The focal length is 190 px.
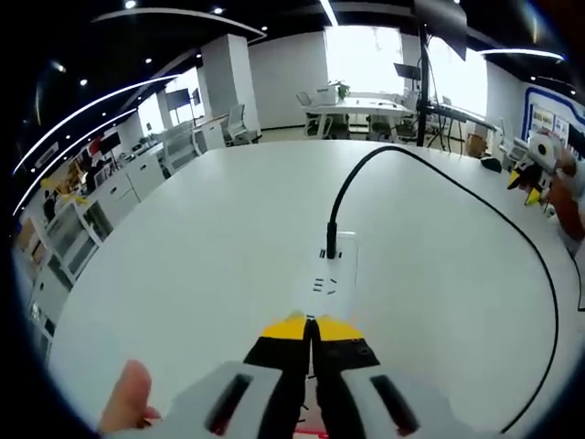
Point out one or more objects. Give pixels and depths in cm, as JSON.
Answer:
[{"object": "black plug", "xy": [332, 241], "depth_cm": 20.4}, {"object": "white socket strip", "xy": [335, 267], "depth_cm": 20.6}, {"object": "white desk", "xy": [183, 274], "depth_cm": 21.7}]

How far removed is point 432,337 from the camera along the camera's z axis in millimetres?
126

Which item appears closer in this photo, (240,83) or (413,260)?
(413,260)

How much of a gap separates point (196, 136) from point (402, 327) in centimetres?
259.5

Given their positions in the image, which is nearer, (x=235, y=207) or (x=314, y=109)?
(x=235, y=207)

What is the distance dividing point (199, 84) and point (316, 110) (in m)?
3.012

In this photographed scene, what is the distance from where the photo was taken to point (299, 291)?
188 mm

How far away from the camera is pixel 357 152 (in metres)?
0.459

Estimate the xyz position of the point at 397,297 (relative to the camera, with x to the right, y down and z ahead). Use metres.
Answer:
(0.093, 0.072, 0.166)

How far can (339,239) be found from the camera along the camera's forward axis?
237mm

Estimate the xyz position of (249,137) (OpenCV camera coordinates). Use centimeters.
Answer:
(-78.4, -129.1, 257.7)

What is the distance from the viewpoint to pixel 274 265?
0.218 m

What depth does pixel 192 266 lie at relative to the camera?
0.227 metres

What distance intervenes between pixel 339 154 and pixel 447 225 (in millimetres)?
315

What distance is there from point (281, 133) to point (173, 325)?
3695 mm

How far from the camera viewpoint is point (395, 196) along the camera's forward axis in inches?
11.61

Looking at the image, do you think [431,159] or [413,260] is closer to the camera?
[413,260]

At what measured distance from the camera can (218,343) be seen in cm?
14.8
